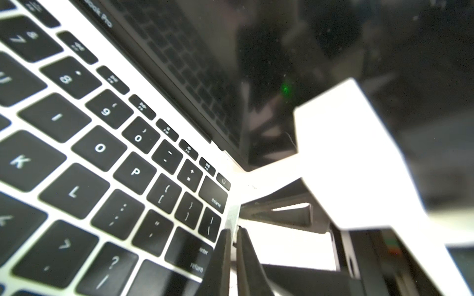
Give me the width of the delete key, please. I need it in millimeters. No need to be exact. Spell it out.
Answer: Fifteen millimetres.
